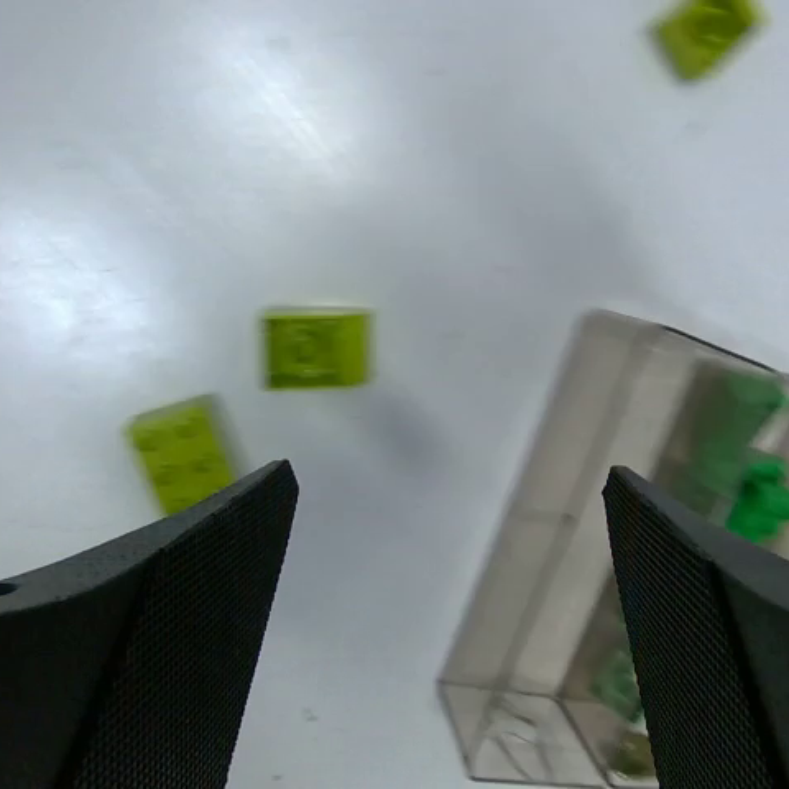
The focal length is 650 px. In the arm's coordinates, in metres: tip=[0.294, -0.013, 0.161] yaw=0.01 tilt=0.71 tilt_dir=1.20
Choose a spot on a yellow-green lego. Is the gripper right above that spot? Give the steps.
Yellow-green lego: pixel (316, 349)
Spot straight below the gripper: (364, 370)
Error right in the image ≈ -0.020 m
Error up in the image ≈ 0.010 m
Image right, in the arm's axes = (cos(yaw), sin(yaw)) = (cos(0.01), sin(0.01)) = (1.000, 0.010)
Image up, in the arm's axes = (-sin(yaw), cos(yaw)) = (-0.010, 1.000)
Move = error right × image right + error up × image up = -0.020 × (1.000, 0.010) + 0.010 × (-0.010, 1.000) = (-0.020, 0.010) m
Target = tip + move = (0.294, -0.013) + (-0.020, 0.010) = (0.274, -0.003) m
Length of the move = √((-0.020)² + 0.010²) = 0.022 m
Lined up (within 0.02 m)? 0.022 ≥ 0.02, so no
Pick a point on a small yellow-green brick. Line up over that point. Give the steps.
Small yellow-green brick: pixel (699, 32)
Spot straight below the gripper: (364, 370)
Error right in the image ≈ 0.160 m
Error up in the image ≈ 0.152 m
Image right, in the arm's axes = (cos(yaw), sin(yaw)) = (cos(0.01), sin(0.01)) = (1.000, 0.010)
Image up, in the arm's axes = (-sin(yaw), cos(yaw)) = (-0.010, 1.000)
Move = error right × image right + error up × image up = 0.160 × (1.000, 0.010) + 0.152 × (-0.010, 1.000) = (0.158, 0.154) m
Target = tip + move = (0.294, -0.013) + (0.158, 0.154) = (0.452, 0.141) m
Length of the move = √(0.158² + 0.154²) = 0.221 m
Lined up already (within 0.02 m)? 0.221 ≥ 0.02, so no
